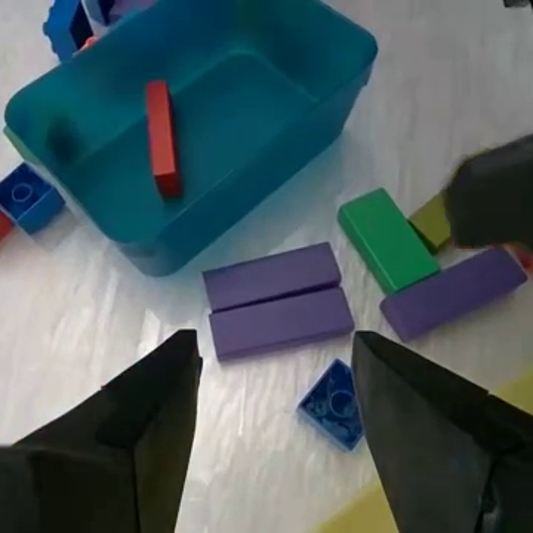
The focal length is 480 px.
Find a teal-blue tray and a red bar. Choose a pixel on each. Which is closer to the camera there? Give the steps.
Teal-blue tray: pixel (265, 80), depth ≈ 34.2 cm
Red bar: pixel (162, 135), depth ≈ 30.0 cm
Comparison: 30.0 < 34.2
Closer: red bar
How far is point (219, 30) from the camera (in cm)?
33.6
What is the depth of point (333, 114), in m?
0.280
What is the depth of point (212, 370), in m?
0.266
